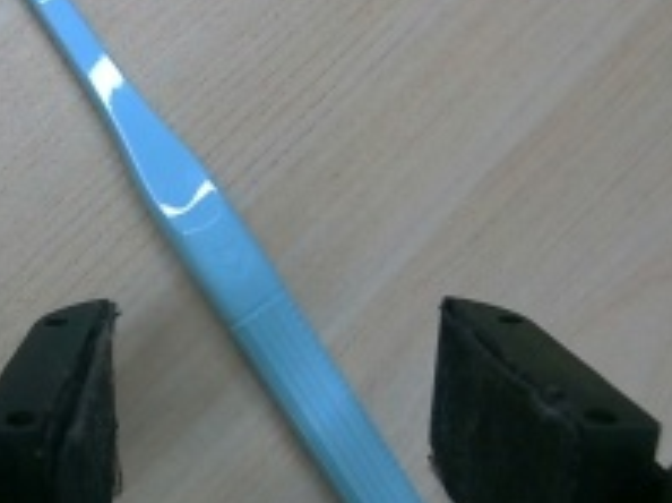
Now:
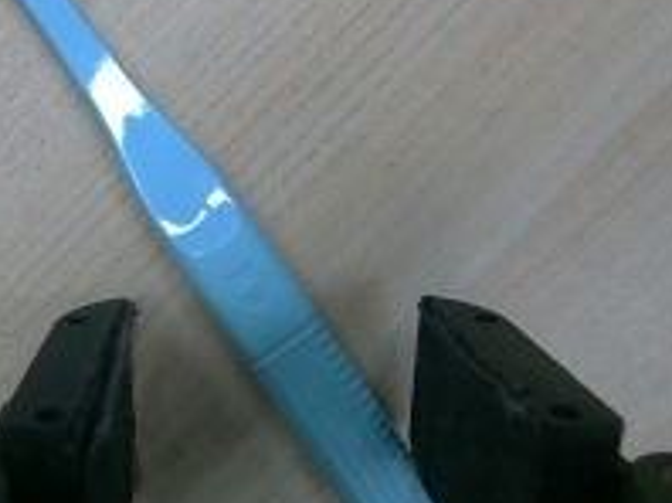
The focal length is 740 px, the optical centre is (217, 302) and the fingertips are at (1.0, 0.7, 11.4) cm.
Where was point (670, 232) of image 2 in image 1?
[542, 237]
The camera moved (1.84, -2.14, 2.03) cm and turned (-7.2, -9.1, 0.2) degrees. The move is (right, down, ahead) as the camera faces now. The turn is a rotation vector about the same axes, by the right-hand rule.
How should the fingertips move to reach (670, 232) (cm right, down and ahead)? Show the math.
Same point in image 1: (542, 237)
Lens distortion: small
Without the rotation = (542, 237) rotated by (7.2, 9.1, -0.2) degrees = (703, 130)
Parallax in y = 130 - 232 = -102 px
Pixels from centre = 130 - 302 = -172 px
Depth = (focal length · move down - pixels from centre · move ahead) / parallax = (740 · (-2.14) - (-172) · 2.03) / (-102) = (-1583.6 - (-349.16)) / (-102) = -1234.44 / (-102) = 12.1 cm
Right of the camera = (x - centre x) · depth / focal length = (670 - 217) · 12.1 / 740 = 7.4 cm
Down from the camera = (y - centre y) · depth / focal length = (232 - 302) · 12.1 / 740 = -1.1 cm
From the fingertips = (right, down, depth) - fingertips = (7.4, -1.1, 12.1) - (1.0, 0.7, 11.4) = (6.4, -1.8, 0.7) cm
Would the fingertips close on that exact spot? no
